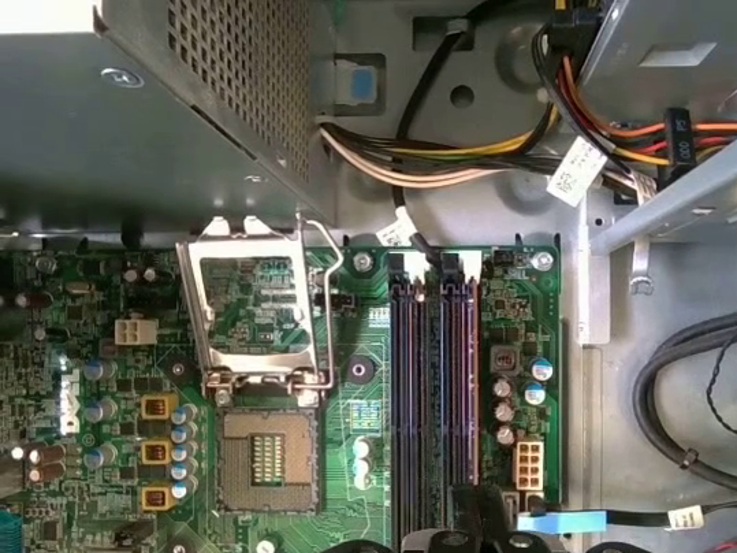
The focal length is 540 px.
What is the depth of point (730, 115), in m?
0.202
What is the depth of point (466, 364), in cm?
21.0
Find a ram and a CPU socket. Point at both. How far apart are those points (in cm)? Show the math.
Ram: at (468, 385), depth: about 21.0 cm
CPU socket: at (267, 453), depth: about 22.0 cm
Difference in the image plane: about 8.6 cm
Depth difference = 22.0 - 21.0 = 1.0 cm
Distance = sqrt(difference in the image plane^2 + depth difference^2) = sqrt(8.6^2 + 1.0^2) = 8.7 cm
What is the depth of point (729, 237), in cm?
20.6
